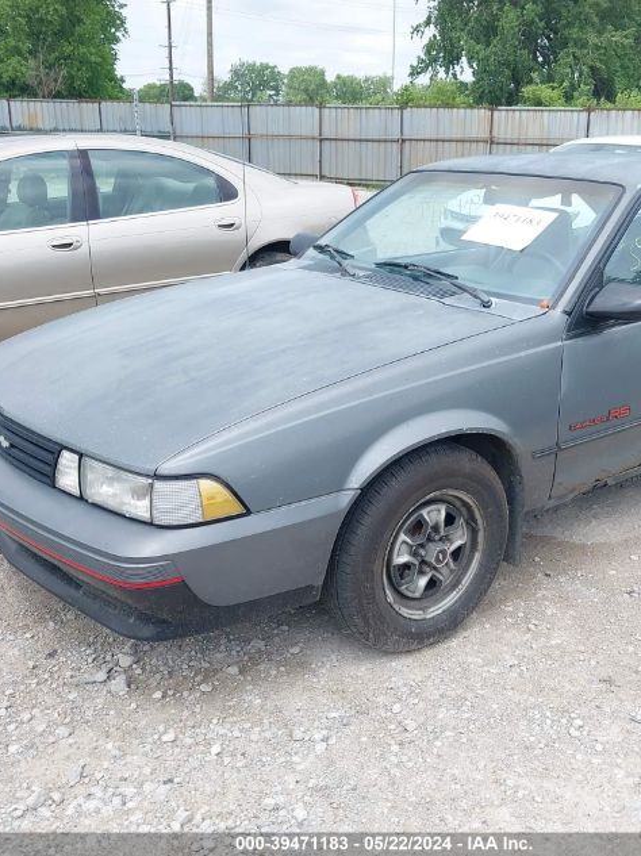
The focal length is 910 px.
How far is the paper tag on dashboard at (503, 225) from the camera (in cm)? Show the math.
Opposite edges: (461, 238), (557, 214)
Real span ≈ 38.9 cm
Apparent span = sqrt((557 - 461)^2 + (238 - 214)^2) = 99 px
Depth = focal length * real span / apparent span = 910 * 38.9 / 99 = 357.6 cm
